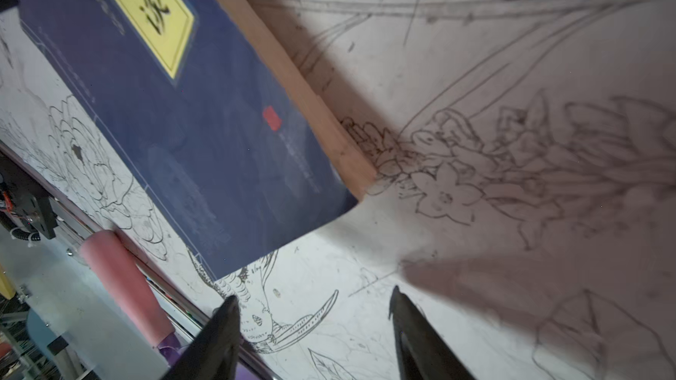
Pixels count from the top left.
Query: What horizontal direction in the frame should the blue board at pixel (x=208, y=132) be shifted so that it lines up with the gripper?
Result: right
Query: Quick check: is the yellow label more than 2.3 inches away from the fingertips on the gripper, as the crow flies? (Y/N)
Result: Y
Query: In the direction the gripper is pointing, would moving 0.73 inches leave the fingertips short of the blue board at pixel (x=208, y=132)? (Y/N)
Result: Y
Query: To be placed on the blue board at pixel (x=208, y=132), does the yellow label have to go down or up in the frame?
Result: down
